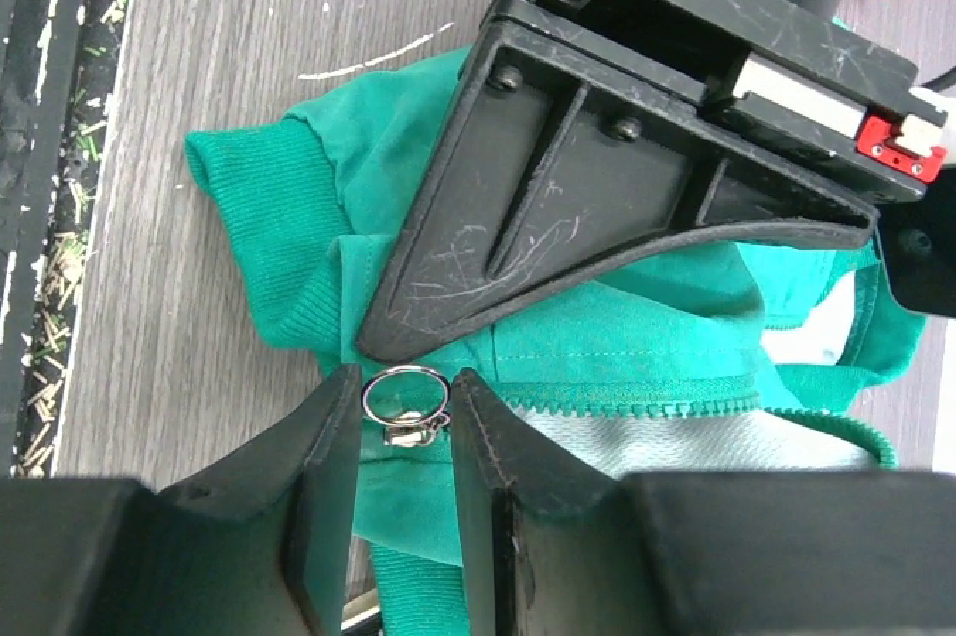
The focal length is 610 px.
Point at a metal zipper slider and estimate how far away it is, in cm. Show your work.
Pixel: (412, 430)
Edges: (405, 365), (405, 447)
Apparent size = 447 - 365 = 82 px
Physical size: about 2.0 cm
Distance = focal length * physical size / apparent size = 610 * 2.0 / 82 = 14.9 cm
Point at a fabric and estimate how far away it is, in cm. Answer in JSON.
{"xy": [637, 346], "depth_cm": 15.0}
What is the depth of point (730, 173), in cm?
14.1
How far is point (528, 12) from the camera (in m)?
0.126
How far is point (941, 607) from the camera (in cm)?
3.0
